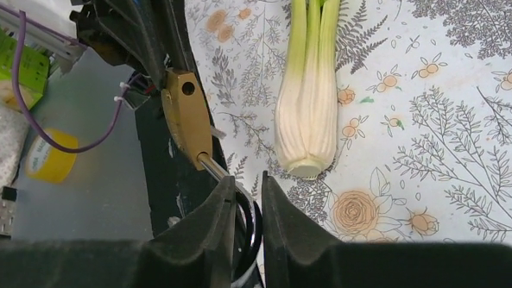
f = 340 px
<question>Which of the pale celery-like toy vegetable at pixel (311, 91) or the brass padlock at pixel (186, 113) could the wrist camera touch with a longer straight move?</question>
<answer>The pale celery-like toy vegetable.</answer>
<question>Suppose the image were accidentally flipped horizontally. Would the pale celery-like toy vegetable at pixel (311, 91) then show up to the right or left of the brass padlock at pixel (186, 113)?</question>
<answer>Left.</answer>
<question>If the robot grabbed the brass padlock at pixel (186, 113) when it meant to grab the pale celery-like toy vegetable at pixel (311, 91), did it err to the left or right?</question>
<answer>Left.</answer>
